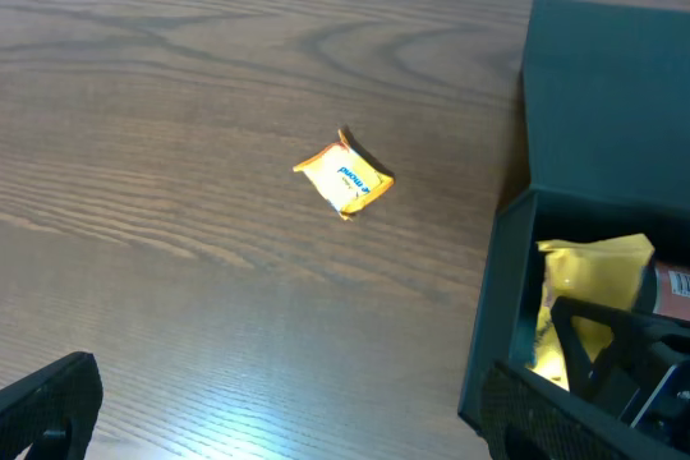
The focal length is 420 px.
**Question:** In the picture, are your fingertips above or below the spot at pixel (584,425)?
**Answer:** above

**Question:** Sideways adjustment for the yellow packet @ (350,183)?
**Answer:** 5.9 centimeters to the right

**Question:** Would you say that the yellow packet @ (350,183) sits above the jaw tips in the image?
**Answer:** yes

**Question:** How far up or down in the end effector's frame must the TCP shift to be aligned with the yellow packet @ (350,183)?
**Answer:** 5.7 centimeters down

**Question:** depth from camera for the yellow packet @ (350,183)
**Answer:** 38.1 centimeters

